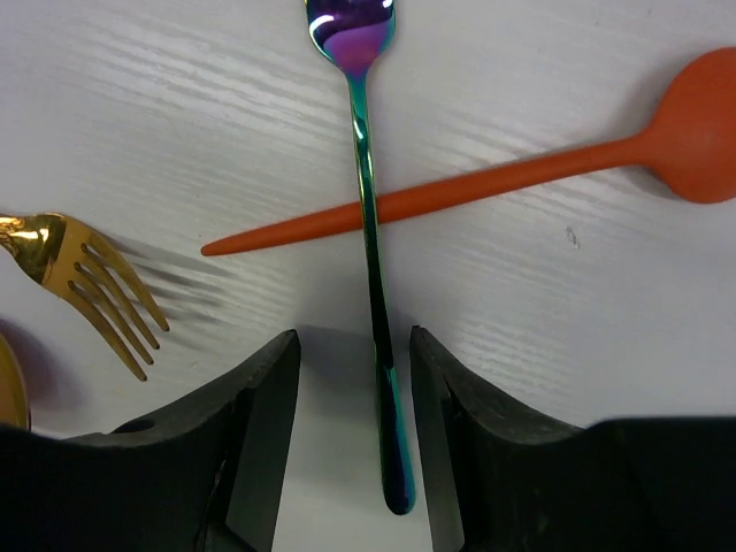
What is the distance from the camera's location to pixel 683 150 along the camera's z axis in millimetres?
123

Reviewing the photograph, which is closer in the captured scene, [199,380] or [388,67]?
[388,67]

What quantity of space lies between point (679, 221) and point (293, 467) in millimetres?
154

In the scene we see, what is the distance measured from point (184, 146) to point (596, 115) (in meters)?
0.12

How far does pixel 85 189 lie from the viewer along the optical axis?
140 millimetres

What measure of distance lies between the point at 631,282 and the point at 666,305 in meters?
0.01

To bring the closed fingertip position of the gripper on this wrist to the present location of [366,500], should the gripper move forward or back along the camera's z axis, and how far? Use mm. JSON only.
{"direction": "forward", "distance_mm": 21}

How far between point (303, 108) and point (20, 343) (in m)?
0.13

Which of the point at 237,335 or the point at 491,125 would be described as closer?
the point at 491,125

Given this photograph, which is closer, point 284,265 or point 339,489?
point 284,265

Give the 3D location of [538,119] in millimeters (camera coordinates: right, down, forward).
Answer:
(49, -47, 132)

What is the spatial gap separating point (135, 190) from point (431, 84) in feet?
0.31

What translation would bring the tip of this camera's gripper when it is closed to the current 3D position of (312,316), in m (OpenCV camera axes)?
(-0.014, -0.007, 0.001)

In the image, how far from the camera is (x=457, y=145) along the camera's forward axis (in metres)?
0.13

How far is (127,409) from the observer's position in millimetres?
162

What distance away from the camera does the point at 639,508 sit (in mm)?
29

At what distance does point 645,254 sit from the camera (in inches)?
5.58

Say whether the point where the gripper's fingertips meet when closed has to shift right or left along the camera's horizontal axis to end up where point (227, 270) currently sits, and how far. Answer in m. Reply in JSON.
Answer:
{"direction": "left", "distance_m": 0.041}

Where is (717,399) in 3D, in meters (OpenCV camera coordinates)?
(0.119, 0.042, 0.155)

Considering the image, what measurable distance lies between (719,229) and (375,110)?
0.11m

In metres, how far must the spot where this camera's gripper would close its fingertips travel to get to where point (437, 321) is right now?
0.03

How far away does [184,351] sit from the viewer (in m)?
0.15

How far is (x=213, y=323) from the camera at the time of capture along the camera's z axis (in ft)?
0.50

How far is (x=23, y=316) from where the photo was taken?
0.15m

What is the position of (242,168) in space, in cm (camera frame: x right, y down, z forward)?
(-3.9, -3.4, 13.8)
